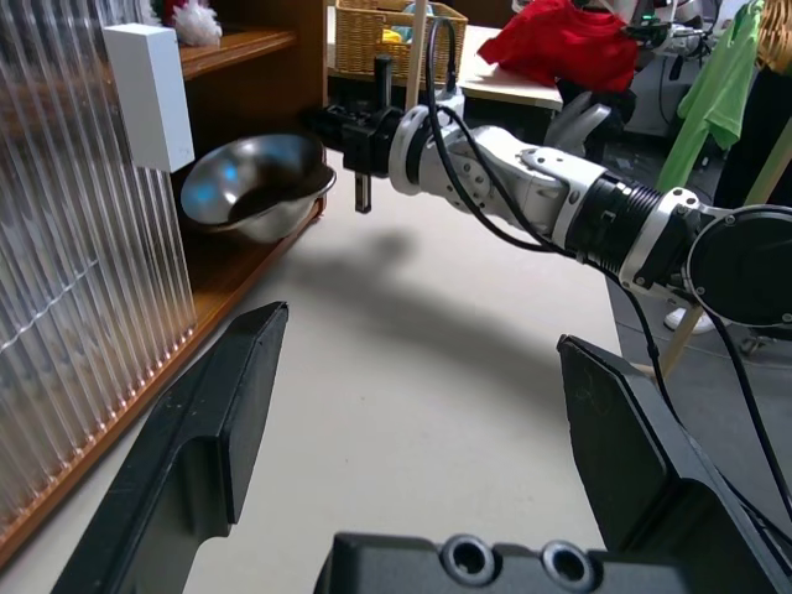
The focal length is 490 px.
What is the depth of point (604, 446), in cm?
8.8
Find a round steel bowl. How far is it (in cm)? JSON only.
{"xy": [254, 188], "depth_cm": 40.3}
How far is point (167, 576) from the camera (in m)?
0.065
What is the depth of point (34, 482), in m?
0.204
